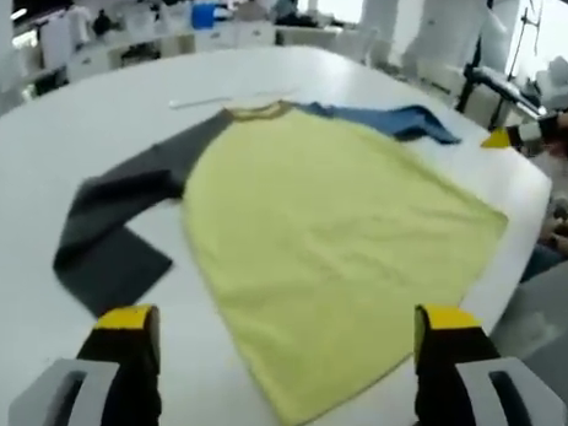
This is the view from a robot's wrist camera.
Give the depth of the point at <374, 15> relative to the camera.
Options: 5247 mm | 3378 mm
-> 3378 mm
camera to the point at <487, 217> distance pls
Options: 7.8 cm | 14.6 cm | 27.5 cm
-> 27.5 cm
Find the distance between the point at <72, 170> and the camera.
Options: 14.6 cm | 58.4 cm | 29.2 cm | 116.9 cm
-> 29.2 cm
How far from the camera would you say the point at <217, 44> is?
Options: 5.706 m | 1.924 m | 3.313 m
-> 1.924 m
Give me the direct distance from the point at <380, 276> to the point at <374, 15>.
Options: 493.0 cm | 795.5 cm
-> 493.0 cm
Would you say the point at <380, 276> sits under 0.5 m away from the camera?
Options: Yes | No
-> Yes
